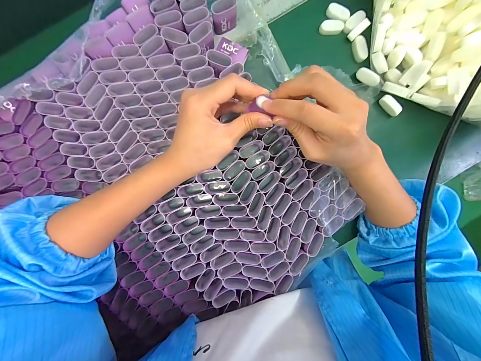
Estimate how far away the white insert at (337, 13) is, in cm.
30.2
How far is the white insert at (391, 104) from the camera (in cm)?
30.6
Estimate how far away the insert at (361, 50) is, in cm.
30.7
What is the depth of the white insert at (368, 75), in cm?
30.3
